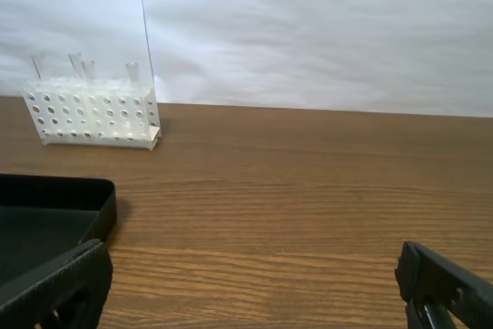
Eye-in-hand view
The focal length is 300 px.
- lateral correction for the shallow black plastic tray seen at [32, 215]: left
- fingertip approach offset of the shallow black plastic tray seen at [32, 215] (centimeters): 19.6
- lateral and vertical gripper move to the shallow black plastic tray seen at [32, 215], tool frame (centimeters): left 25.8; down 13.6
